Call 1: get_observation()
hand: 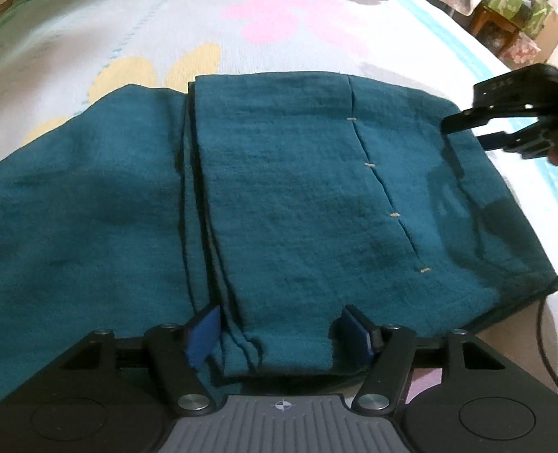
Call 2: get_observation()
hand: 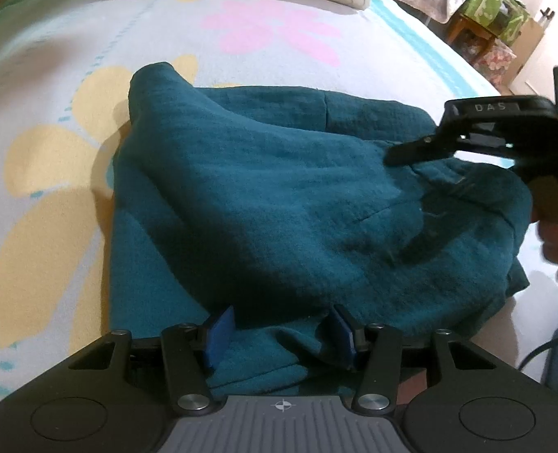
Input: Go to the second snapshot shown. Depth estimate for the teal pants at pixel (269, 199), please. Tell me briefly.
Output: About 0.146 m.
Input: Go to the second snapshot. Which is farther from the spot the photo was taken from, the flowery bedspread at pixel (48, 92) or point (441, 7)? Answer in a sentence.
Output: Point (441, 7) is further.
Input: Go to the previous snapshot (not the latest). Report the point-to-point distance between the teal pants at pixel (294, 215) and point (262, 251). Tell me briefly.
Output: roughly 0.027 m
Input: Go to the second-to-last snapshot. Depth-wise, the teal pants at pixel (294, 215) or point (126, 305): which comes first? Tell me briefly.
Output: point (126, 305)
